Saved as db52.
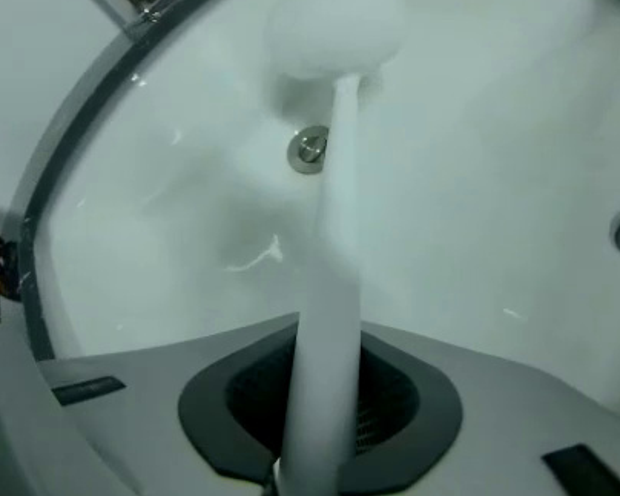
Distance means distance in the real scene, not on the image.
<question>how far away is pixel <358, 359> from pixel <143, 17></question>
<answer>distance from pixel <143, 17> to pixel <358, 359> is roughly 35.6 cm</answer>
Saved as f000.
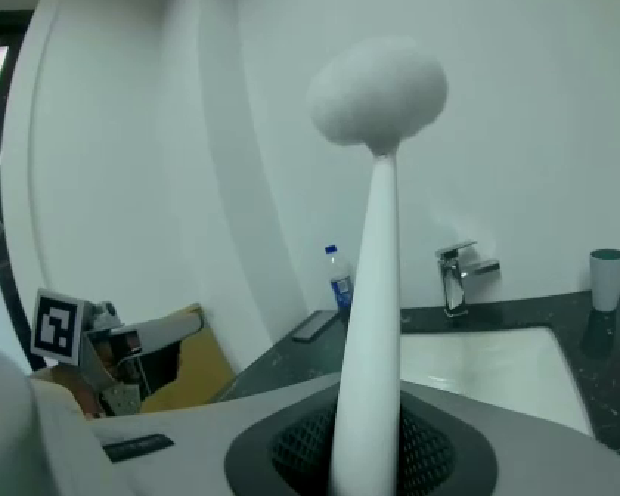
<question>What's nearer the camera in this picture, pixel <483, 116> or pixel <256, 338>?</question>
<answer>In this photo, of pixel <483, 116> and pixel <256, 338>, the one closer to the camera is pixel <483, 116>.</answer>
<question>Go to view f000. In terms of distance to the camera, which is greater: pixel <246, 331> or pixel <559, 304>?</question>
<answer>Comparing how far pixel <246, 331> and pixel <559, 304> are from the camera, the farther is pixel <246, 331>.</answer>
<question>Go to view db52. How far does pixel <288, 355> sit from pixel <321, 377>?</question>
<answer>The real-world distance between pixel <321, 377> and pixel <288, 355> is approximately 1.5 cm.</answer>
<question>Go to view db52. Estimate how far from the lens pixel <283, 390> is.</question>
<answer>The scene depth at pixel <283, 390> is 9.2 cm.</answer>
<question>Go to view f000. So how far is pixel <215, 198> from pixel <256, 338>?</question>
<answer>The distance of pixel <215, 198> from pixel <256, 338> is about 49.3 cm.</answer>
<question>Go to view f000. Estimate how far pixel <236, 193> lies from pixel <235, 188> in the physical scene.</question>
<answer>A string stretched from pixel <235, 188> to pixel <236, 193> would measure 2.0 cm.</answer>
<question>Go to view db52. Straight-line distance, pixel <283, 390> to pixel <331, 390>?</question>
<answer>Measured in 3D, the distance from pixel <283, 390> to pixel <331, 390> is 2.1 cm.</answer>
